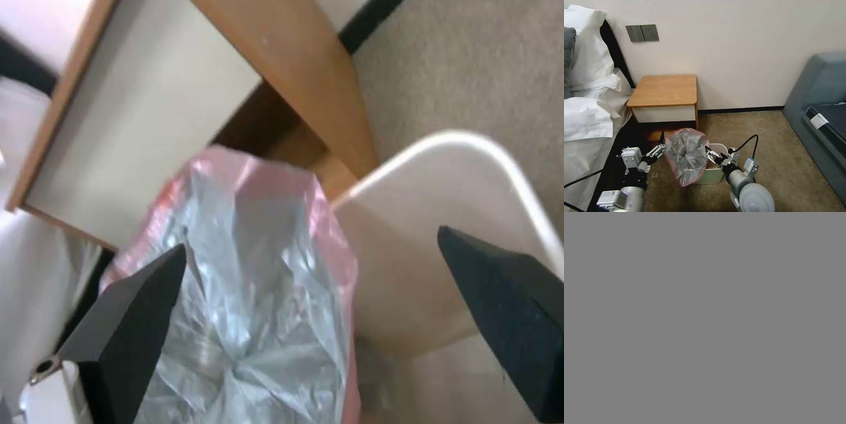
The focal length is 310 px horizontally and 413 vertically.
> between the spot at pixel 105,56 and the spot at pixel 74,14 which is further from camera
That would be the spot at pixel 74,14.
> what depth is the spot at pixel 307,141 at
(in millimeters)
About 621 millimeters from the camera.
> Work out which of the spot at pixel 463,414 and the spot at pixel 355,172 is closer to the camera.
That would be the spot at pixel 463,414.
> what is distance of the spot at pixel 104,244 to the camera
(in millimeters)
It's 541 millimeters away.
> For the log: distance between the spot at pixel 463,414 and the spot at pixel 355,172, in millimeters?
Estimated: 280 millimeters.
> distance from camera to the spot at pixel 386,39, in millimeters?
650 millimeters or so.
